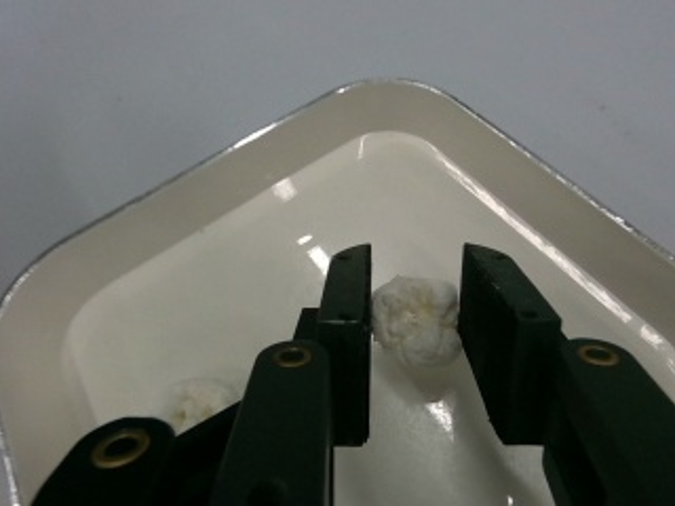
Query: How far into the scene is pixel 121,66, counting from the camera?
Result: 218 mm
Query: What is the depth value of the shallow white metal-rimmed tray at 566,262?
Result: 127 mm
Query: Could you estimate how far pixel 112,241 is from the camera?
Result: 145 mm
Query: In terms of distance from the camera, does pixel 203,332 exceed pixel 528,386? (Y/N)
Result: Y
